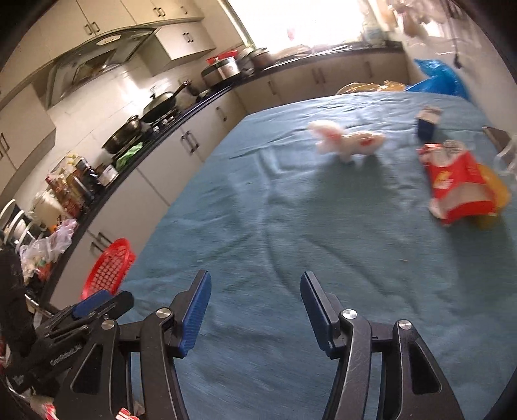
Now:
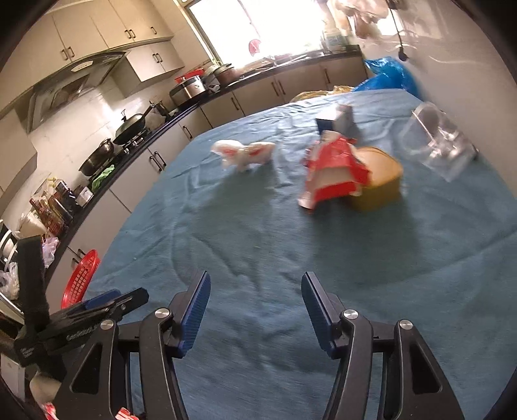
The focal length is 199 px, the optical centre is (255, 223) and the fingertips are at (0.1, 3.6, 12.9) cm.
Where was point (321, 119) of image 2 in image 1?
[423, 120]
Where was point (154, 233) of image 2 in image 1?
[228, 228]
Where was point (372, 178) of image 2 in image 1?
[496, 199]
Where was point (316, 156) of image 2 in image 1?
[445, 164]
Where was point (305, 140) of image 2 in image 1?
[403, 137]
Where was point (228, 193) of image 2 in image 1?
[334, 186]
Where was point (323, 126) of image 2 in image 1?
[423, 127]
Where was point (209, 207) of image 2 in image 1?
[313, 200]
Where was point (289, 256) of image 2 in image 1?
[437, 273]
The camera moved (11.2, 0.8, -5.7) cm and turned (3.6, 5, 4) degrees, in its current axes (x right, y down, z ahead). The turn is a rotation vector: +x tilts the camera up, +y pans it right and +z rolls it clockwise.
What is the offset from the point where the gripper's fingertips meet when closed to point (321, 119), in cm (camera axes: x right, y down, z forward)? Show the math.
In image 1: (423, 120)
Lens distortion: too large to triangulate
Estimated depth ≈ 26.4 cm
Right of the camera ≈ 10.2 cm
Down from the camera ≈ -16.0 cm
Offset = (right, down, depth) − fingertips = (10.2, -16.0, 26.4) − (0.1, 3.6, 12.9) = (10.1, -19.6, 13.5) cm
Would closing now pinch that exact spot? no
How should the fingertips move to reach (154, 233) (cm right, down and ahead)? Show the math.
In image 1: (228, 228)
Lens distortion: too large to triangulate
Estimated depth ≈ 29.9 cm
Right of the camera ≈ -16.6 cm
Down from the camera ≈ 1.8 cm
Offset = (right, down, depth) − fingertips = (-16.6, 1.8, 29.9) − (0.1, 3.6, 12.9) = (-16.7, -1.8, 17.0) cm
Would closing now pinch that exact spot? no
